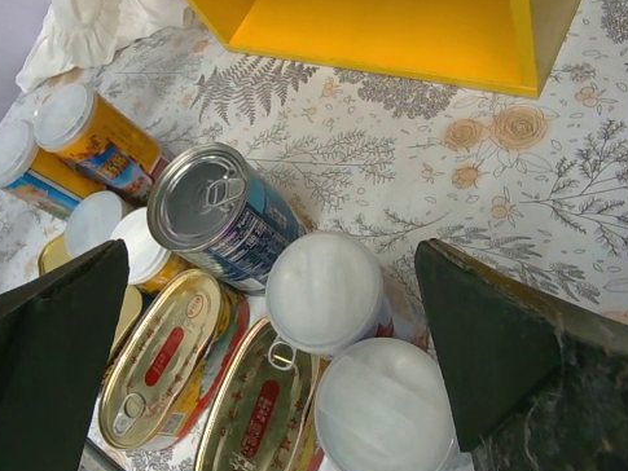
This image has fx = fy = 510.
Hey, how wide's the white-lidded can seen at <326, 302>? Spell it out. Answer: six centimetres
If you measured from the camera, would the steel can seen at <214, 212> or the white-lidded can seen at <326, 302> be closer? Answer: the white-lidded can
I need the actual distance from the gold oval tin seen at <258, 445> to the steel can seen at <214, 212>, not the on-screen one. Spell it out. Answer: sixteen centimetres
